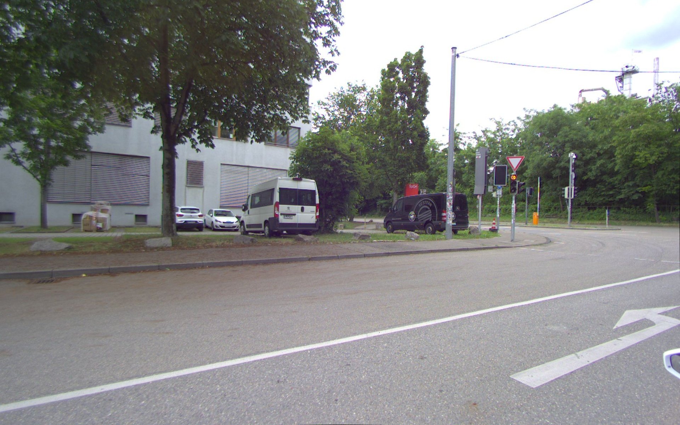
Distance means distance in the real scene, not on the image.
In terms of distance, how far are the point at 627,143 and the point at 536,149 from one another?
9.61 metres

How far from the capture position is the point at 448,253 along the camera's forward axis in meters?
12.0

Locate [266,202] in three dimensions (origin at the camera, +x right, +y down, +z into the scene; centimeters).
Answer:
(-315, -49, 1445)

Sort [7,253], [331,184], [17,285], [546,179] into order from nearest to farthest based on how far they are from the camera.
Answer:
[17,285]
[7,253]
[331,184]
[546,179]

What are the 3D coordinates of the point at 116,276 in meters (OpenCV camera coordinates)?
(-4.71, 1.23, 7.27)

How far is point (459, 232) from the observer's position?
18350 millimetres

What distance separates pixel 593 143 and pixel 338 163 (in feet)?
113

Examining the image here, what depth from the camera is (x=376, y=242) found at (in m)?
13.9

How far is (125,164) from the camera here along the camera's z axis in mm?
24871

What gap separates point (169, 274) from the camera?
7623 millimetres

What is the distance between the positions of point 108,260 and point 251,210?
7.86 m

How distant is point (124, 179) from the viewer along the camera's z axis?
24.9 meters

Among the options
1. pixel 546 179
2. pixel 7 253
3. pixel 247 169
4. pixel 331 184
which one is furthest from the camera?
pixel 546 179

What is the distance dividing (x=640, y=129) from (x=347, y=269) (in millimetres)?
34003

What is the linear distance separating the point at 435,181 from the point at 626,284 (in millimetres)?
48869

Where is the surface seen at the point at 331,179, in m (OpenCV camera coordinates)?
(-0.56, -1.71, 17.66)

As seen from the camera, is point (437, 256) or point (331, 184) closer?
point (437, 256)

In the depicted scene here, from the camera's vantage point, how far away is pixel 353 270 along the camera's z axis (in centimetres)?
863

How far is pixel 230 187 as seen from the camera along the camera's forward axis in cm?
2881

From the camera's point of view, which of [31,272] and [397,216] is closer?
[31,272]

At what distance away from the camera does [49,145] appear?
20.7 m

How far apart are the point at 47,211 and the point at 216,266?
21.3m

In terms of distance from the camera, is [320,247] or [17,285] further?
[320,247]
